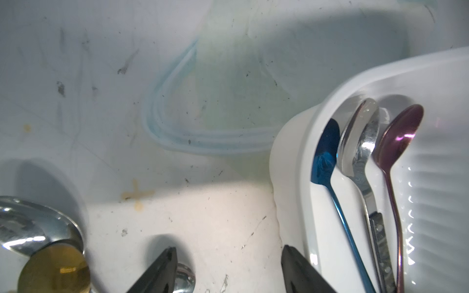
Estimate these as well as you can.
Which would a vertical shutter slit moving right-to-left across the frame expose first, the blue spoon near x=325, y=160 or the purple spoon near x=399, y=133?
=> the purple spoon
Which direction, right or left as seen by the camera, moves the purple spoon near x=399, y=133 horizontally farther from the blue spoon near x=325, y=160?
=> right
